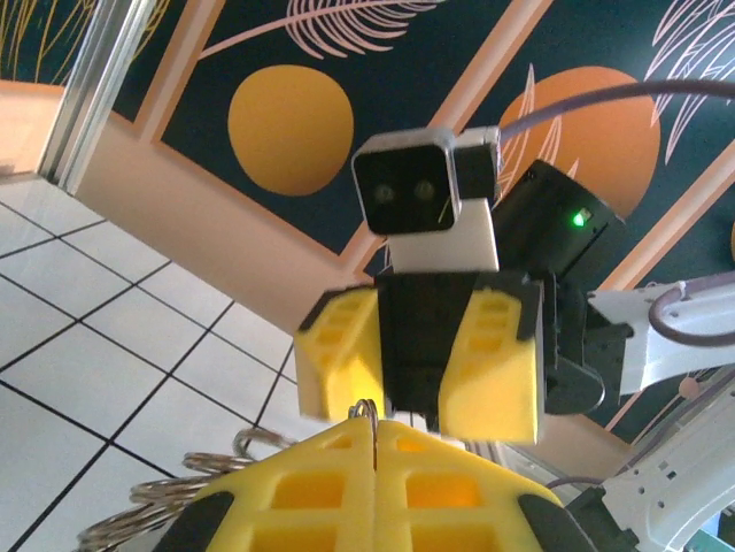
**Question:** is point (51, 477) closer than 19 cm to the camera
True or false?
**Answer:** false

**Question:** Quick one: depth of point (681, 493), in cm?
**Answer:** That's 39.1 cm.

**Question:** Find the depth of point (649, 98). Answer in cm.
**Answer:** About 59.2 cm from the camera.

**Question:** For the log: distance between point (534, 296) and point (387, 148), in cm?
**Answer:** 8.5 cm or so.

